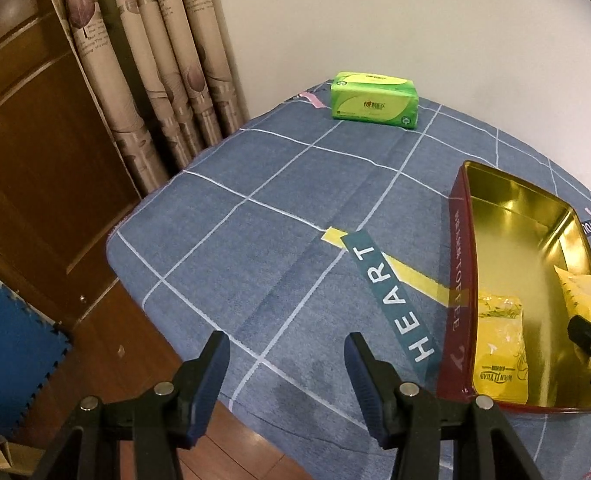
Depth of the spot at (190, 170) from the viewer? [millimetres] 340mm
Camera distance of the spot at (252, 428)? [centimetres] 15.1cm
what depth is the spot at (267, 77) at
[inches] 26.6in
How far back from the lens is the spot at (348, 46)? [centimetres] 47.6cm
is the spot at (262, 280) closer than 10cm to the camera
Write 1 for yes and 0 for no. 0
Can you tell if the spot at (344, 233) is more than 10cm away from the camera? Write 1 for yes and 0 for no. 1
